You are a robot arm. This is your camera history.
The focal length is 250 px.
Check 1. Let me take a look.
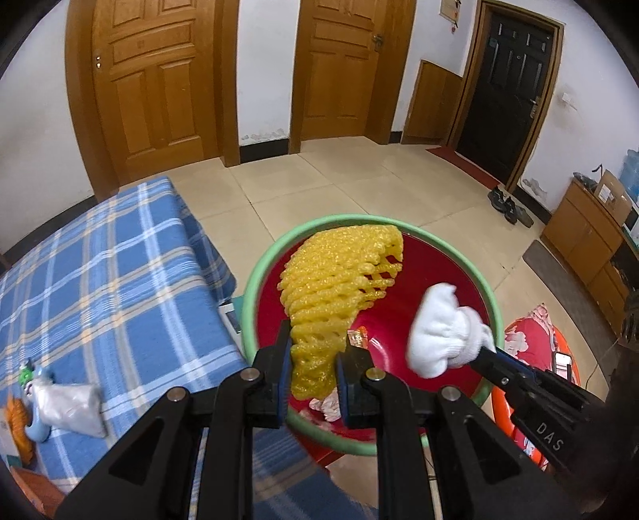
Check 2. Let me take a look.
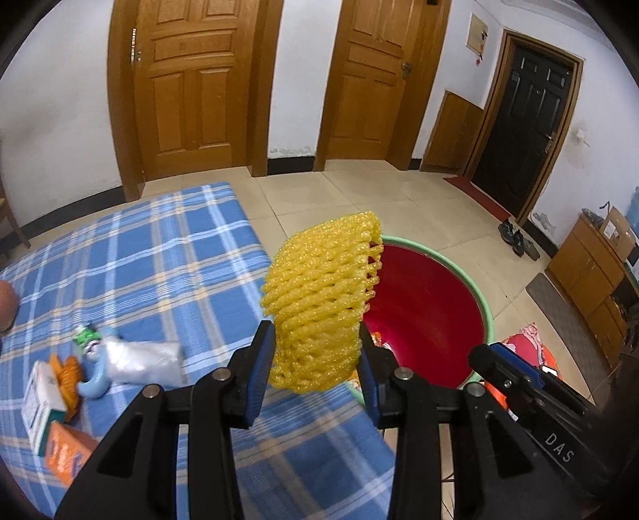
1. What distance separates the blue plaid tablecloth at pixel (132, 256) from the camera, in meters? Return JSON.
{"estimate_m": 0.23}
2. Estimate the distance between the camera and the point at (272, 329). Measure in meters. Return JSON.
{"estimate_m": 0.11}
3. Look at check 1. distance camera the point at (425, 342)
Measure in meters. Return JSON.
{"estimate_m": 0.14}
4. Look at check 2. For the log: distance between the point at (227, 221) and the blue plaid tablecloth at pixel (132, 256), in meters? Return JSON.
{"estimate_m": 0.13}
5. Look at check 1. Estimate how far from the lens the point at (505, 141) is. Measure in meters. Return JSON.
{"estimate_m": 1.69}
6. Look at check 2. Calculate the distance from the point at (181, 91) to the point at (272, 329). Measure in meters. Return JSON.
{"estimate_m": 1.70}
